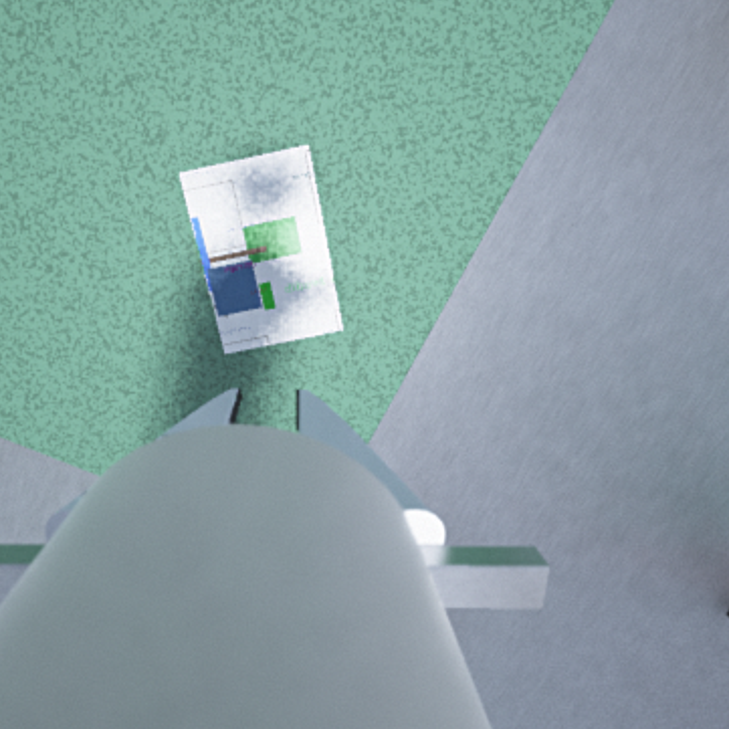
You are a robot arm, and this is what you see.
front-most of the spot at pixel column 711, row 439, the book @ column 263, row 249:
the book @ column 263, row 249
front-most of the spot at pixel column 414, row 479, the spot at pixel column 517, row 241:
the spot at pixel column 517, row 241
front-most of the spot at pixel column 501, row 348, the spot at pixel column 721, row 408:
the spot at pixel column 501, row 348
